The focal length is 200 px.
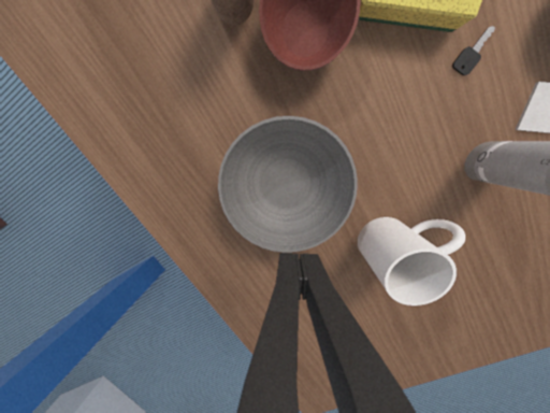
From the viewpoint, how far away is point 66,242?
50.94 inches

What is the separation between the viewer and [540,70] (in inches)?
8.87

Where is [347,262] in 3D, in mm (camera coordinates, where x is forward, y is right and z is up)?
(317, 116, -90)

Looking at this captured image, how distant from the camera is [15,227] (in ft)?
4.20

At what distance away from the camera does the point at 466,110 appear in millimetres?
242

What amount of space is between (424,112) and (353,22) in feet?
0.45

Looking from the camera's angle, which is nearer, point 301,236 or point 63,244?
point 301,236

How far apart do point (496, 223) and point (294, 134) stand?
0.32 metres

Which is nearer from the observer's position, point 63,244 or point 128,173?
point 128,173

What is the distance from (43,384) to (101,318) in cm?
24.2

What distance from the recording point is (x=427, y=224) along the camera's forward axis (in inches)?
10.29

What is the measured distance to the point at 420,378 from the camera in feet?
1.27

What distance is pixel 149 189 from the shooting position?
296 millimetres

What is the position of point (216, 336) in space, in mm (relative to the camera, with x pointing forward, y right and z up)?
(1484, -438, -968)

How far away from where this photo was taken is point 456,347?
0.36 m

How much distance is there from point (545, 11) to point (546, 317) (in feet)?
1.44

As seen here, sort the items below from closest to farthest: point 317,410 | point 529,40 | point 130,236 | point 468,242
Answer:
point 529,40, point 468,242, point 317,410, point 130,236

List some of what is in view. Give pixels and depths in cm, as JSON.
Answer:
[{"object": "key", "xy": [471, 55], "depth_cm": 22.2}, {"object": "mug", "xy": [416, 269], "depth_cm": 26.4}, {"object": "tile", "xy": [536, 110], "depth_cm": 23.5}, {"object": "bowl", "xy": [287, 184], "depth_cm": 27.8}]
